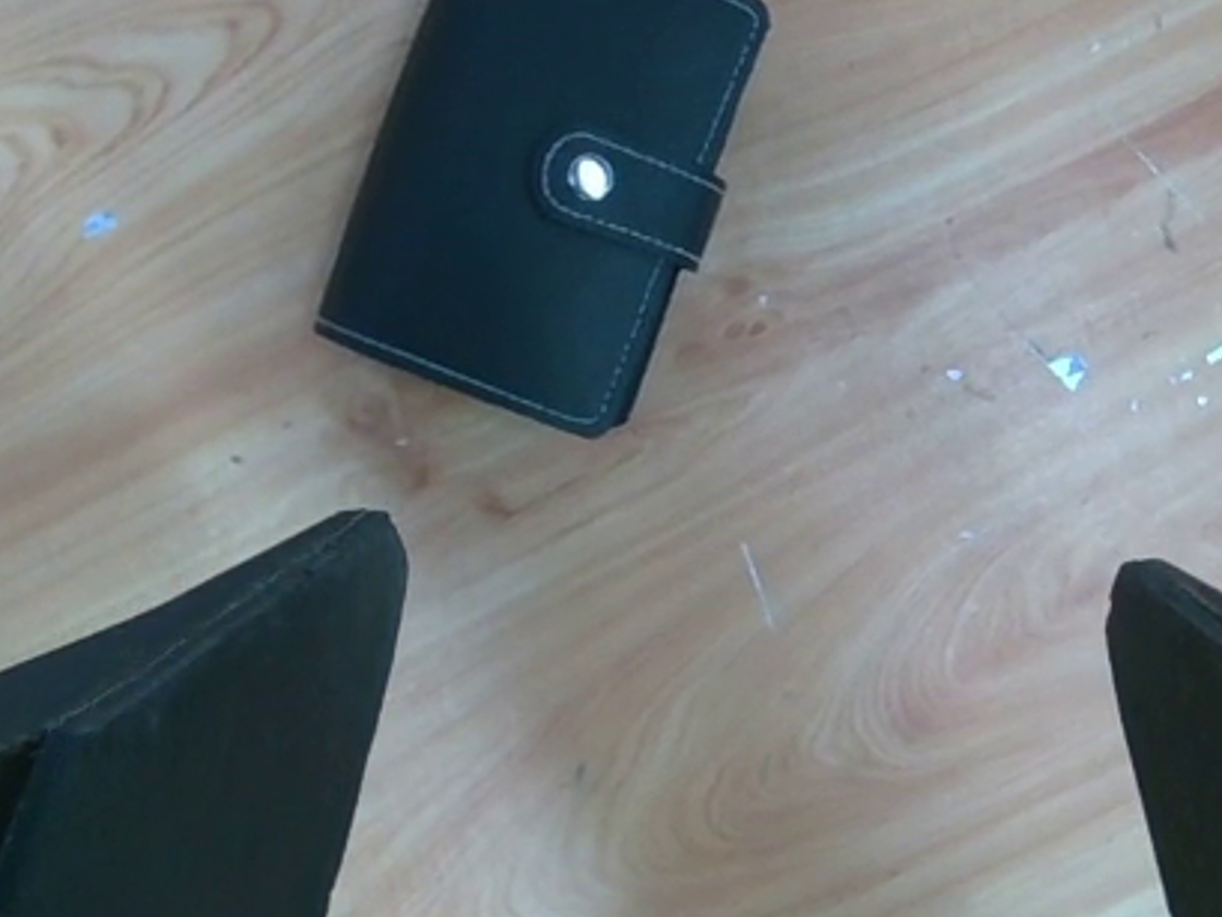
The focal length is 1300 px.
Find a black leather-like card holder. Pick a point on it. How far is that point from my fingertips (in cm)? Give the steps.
Where the fingertips would meet: pixel (730, 568), depth ≈ 14.9 cm
Black leather-like card holder: pixel (542, 186), depth ≈ 27.2 cm
Forward = object depth - fingertip depth = 27.2 - 14.9 = 12.3 cm
Right of the fingertips ≈ -4.0 cm
Down from the fingertips ≈ -6.5 cm
Straight-line distance = √(forward² + right² + down²) = √(12.3² + (-4.0)² + (-6.5)²) = 14.5 cm
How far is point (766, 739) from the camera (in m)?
0.318
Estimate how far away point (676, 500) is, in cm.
31.3
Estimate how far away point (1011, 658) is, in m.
0.325
